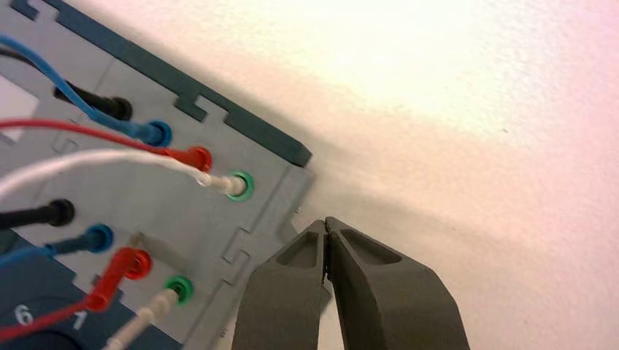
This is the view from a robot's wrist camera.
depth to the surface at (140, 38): 23.6 cm
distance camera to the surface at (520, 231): 21.3 cm
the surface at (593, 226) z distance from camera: 21.0 cm
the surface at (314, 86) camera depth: 22.5 cm
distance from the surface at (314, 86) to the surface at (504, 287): 19.5 cm
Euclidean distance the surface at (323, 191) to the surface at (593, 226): 18.6 cm
